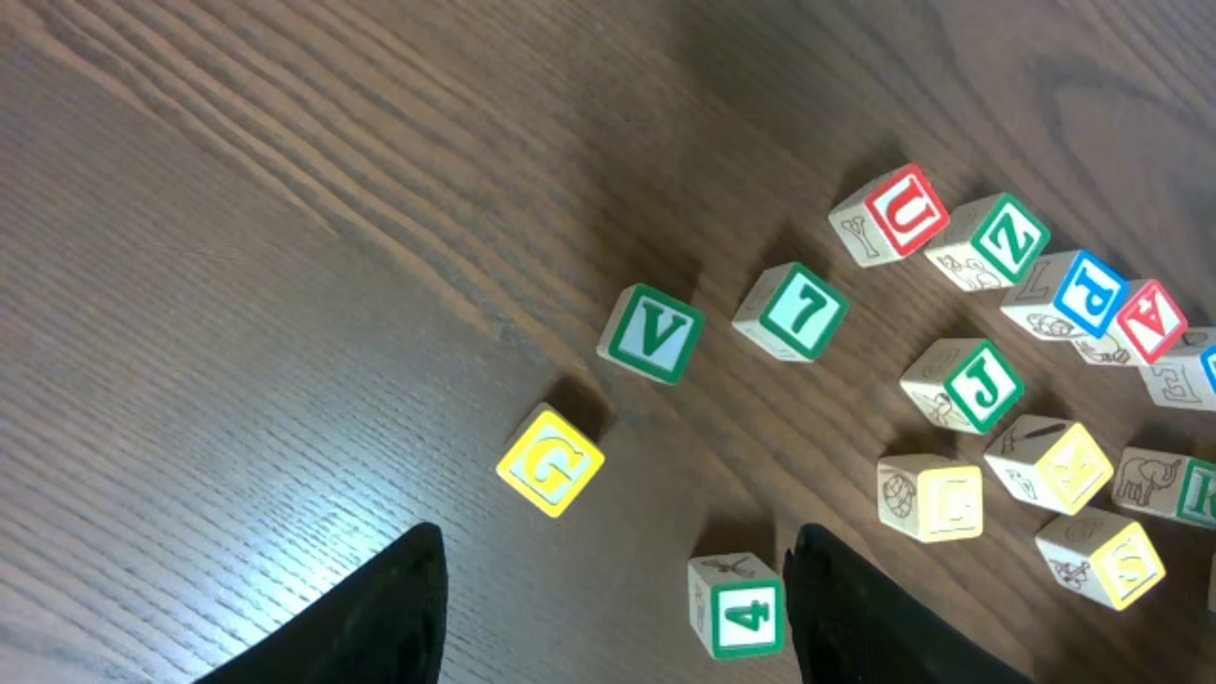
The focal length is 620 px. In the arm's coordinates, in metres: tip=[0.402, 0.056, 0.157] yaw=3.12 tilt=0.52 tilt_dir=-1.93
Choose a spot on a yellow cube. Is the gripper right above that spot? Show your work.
Yellow cube: pixel (551, 464)
Where the gripper would land: (540, 443)
Offset right in the picture: about 0.004 m
Offset up in the picture: about -0.008 m
Picture right, in the arm's axes = (cos(yaw), sin(yaw)) = (cos(3.12), sin(3.12)) = (-1.000, 0.022)
Picture up, in the arm's axes = (-sin(yaw), cos(yaw)) = (-0.022, -1.000)
Move = offset right * picture right + offset up * picture up = 0.004 * (-1.000, 0.022) + (-0.008) * (-0.022, -1.000) = (-0.004, 0.008) m
Target = tip + move = (0.402, 0.056) + (-0.004, 0.008) = (0.398, 0.064) m
Length of the move = sqrt((-0.004)^2 + 0.008^2) = 0.009 m
Lined up (within 0.02 m)? 0.009 < 0.02, so yes
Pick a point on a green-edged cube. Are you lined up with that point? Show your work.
Green-edged cube: pixel (791, 312)
Where the gripper would land: (540, 443)
Offset right in the picture: about 0.098 m
Offset up in the picture: about 0.051 m
Picture right, in the arm's axes = (cos(yaw), sin(yaw)) = (cos(3.12), sin(3.12)) = (-1.000, 0.022)
Picture up, in the arm's axes = (-sin(yaw), cos(yaw)) = (-0.022, -1.000)
Move = offset right * picture right + offset up * picture up = 0.098 * (-1.000, 0.022) + 0.051 * (-0.022, -1.000) = (-0.099, -0.049) m
Target = tip + move = (0.402, 0.056) + (-0.099, -0.049) = (0.303, 0.007) m
Length of the move = sqrt((-0.099)^2 + (-0.049)^2) = 0.110 m
Lined up (within 0.02 m)? 0.110 >= 0.02, so no
